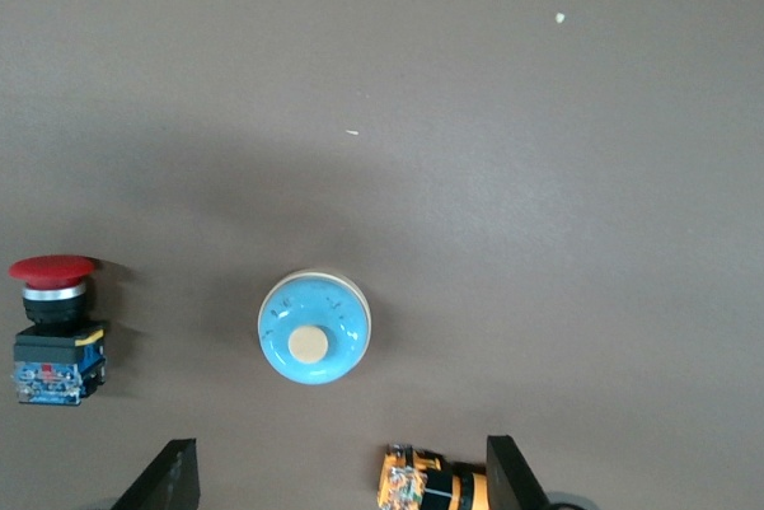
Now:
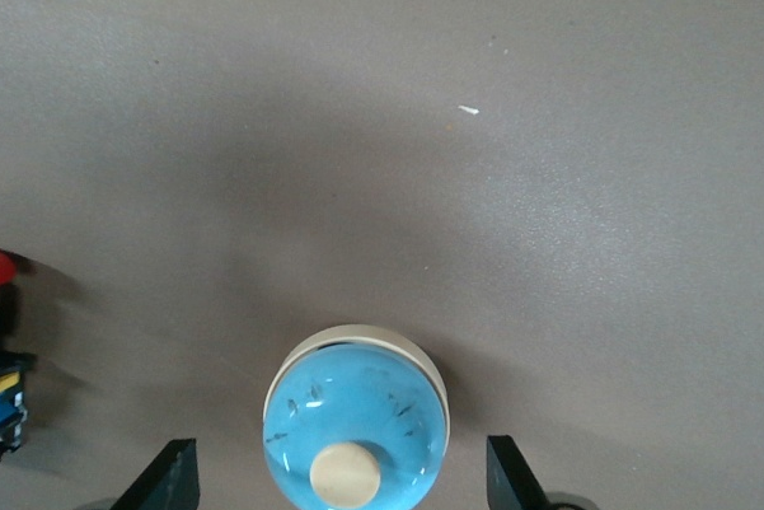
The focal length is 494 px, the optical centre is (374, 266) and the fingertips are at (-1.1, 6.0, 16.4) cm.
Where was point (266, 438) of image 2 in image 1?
[261, 337]
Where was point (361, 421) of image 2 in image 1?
[312, 314]
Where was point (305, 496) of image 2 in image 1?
[287, 360]
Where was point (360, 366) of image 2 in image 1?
[308, 285]
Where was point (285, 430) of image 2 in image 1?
[271, 328]
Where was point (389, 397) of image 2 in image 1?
[327, 299]
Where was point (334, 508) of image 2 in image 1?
[305, 361]
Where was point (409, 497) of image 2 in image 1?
[348, 356]
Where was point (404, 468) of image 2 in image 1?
[343, 339]
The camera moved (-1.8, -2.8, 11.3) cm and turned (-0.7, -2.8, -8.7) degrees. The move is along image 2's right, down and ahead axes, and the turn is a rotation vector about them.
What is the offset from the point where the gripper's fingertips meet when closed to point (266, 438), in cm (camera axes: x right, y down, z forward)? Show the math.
Same point in image 1: (261, 337)
Lens distortion: small
With the camera's turn undone = (261, 337) rotated by (0.7, 2.8, 8.7) degrees = (277, 314)
Disparity in y = 314 − 438 = -124 px
Pixels from centre = 314 − 266 = 48 px
Depth = (focal length × move down − pixels from centre × move ahead) ÷ disparity = (494 × (-2.8) − 48 × 11.3) ÷ (-124) = (-1383.2 − 542.4) ÷ (-124) = -1925.6 ÷ (-124) = 15.5 cm
Right of the camera = (x − centre x) × depth ÷ focal length = (266 − 374) × 15.5 ÷ 494 = -3.4 cm
Down from the camera = (y − centre y) × depth ÷ focal length = (438 − 266) × 15.5 ÷ 494 = 5.4 cm
Offset = (right, down, depth) − fingertips = (-3.4, 5.4, 15.5) − (-1.1, 6.0, 16.4) = (-2.3, -0.6, -0.9) cm
Between the fingers? maybe
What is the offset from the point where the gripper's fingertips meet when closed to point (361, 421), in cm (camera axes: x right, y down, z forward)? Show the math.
Same point in image 1: (312, 314)
Lens distortion: small
With the camera's turn undone = (312, 314) rotated by (0.7, 2.8, 8.7) degrees = (330, 300)
Disparity in y = 300 − 421 = -121 px
Pixels from centre = 300 − 266 = 34 px
Depth = (focal length × move down − pixels from centre × move ahead) ÷ disparity = (494 × (-2.8) − 34 × 11.3) ÷ (-121) = (-1383.2 − 384.2) ÷ (-121) = -1767.4 ÷ (-121) = 14.6 cm
Right of the camera = (x − centre x) × depth ÷ focal length = (361 − 374) × 14.6 ÷ 494 = -0.4 cm
Down from the camera = (y − centre y) × depth ÷ focal length = (421 − 266) × 14.6 ÷ 494 = 4.6 cm
Offset = (right, down, depth) − fingertips = (-0.4, 4.6, 14.6) − (-1.1, 6.0, 16.4) = (0.7, -1.4, -1.8) cm
Between the fingers? maybe
